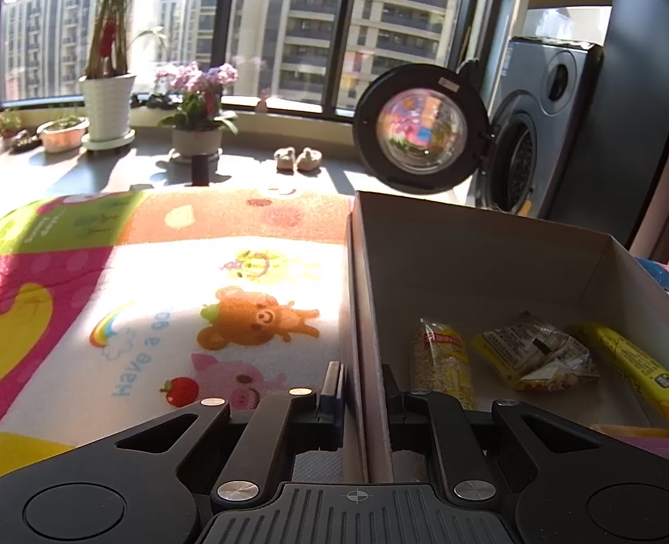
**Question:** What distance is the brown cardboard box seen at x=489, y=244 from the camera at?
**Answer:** About 24.5 cm.

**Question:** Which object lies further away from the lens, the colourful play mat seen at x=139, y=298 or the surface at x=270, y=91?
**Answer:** The surface at x=270, y=91.

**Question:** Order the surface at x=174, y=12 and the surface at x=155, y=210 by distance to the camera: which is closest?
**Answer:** The surface at x=155, y=210.

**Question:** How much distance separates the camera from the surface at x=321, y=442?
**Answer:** About 9.1 cm.

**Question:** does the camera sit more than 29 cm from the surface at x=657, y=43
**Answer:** Yes.

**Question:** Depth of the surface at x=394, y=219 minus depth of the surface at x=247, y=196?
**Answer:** About -12.5 cm.

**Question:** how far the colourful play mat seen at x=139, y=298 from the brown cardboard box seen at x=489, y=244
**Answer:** About 23.2 cm.

